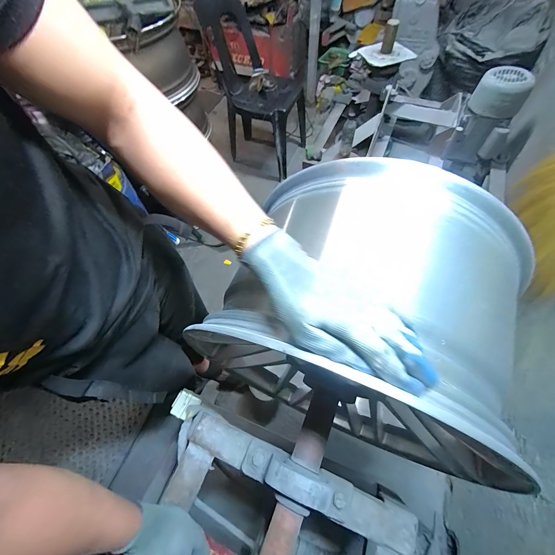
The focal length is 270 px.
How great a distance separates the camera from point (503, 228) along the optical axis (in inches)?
13.57

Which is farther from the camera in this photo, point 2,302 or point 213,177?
point 213,177

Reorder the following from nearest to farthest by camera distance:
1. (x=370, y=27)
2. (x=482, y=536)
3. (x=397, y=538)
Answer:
(x=397, y=538), (x=482, y=536), (x=370, y=27)

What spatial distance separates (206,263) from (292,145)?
922 millimetres

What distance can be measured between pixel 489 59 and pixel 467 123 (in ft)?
1.419

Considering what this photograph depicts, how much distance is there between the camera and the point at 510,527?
1.942 feet

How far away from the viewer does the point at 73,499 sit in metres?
0.280

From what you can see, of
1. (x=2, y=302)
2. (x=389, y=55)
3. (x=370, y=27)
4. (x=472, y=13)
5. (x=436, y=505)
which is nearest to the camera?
(x=2, y=302)

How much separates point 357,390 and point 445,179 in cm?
36.0

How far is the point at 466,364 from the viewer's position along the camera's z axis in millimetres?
274

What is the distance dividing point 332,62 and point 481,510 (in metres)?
2.079

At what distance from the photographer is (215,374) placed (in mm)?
1026

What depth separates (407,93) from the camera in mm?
1484

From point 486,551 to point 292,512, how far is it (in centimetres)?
62.6

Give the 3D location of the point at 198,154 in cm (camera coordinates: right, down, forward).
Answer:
(-7.9, -12.2, 26.6)

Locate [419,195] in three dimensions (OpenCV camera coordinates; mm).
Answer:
(182, -106, 345)

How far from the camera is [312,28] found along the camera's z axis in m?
1.531

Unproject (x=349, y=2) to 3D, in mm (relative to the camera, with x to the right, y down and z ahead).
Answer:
(454, -1740, 1694)

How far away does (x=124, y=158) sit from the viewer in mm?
264

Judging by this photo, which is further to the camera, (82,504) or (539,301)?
(539,301)

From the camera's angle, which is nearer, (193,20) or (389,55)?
(389,55)

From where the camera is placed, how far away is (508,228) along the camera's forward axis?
0.346m

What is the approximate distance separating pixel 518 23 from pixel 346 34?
0.934 metres
